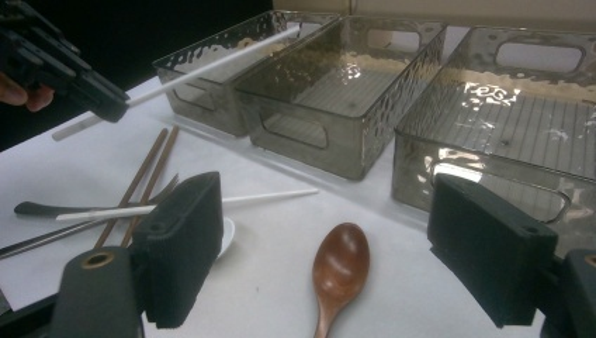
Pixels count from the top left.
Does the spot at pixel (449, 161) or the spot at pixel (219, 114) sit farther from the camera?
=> That would be the spot at pixel (219, 114).
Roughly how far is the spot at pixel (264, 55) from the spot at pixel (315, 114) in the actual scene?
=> About 36 cm apart.
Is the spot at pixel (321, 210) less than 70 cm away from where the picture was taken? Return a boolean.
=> True
